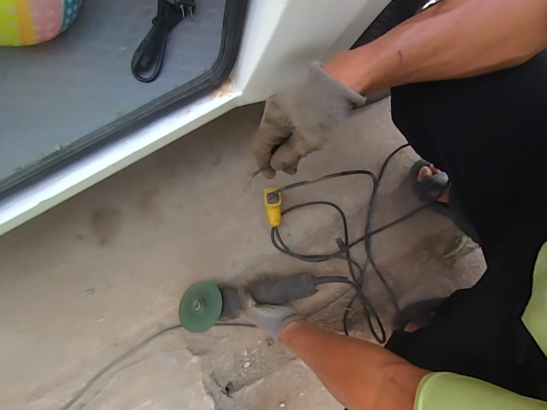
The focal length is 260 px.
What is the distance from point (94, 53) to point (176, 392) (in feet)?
2.213

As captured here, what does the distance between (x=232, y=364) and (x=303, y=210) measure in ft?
1.352

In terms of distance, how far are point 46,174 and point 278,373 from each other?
0.598 meters

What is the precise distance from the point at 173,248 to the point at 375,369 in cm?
50.3

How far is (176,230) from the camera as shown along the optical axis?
0.651 metres

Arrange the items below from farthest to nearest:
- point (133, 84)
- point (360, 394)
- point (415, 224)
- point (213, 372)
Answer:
point (415, 224)
point (213, 372)
point (133, 84)
point (360, 394)

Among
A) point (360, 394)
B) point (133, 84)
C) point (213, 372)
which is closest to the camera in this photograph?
point (360, 394)

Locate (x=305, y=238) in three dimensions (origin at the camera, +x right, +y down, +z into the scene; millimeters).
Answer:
(80, 85, 643)

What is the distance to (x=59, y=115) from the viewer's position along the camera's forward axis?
40.1 centimetres

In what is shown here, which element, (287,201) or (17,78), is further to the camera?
(287,201)

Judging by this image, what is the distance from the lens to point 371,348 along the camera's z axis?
1.160 ft

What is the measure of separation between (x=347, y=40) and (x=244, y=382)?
70.5cm

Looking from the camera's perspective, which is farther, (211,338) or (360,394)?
(211,338)

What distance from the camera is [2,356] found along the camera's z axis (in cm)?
61.4

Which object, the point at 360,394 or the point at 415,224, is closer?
the point at 360,394

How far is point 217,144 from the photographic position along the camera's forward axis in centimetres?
66.7

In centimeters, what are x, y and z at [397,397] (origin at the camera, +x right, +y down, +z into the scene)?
(13.2, 20.4, 27.3)

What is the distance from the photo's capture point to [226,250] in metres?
0.643

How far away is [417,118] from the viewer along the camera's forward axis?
0.425 m

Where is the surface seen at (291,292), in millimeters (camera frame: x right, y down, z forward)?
(37, 182, 538)

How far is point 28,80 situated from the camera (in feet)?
1.338

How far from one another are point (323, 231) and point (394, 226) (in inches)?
7.29

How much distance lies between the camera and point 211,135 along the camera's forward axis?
66.0 centimetres
